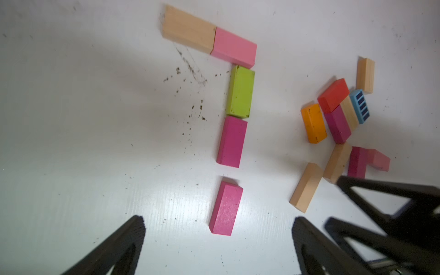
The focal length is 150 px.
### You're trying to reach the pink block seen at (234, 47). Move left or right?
right

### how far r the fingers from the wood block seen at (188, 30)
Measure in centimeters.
18.9 cm

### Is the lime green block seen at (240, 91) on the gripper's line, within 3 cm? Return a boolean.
false

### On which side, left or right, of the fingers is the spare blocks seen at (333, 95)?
right

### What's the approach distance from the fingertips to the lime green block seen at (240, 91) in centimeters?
14.2 cm

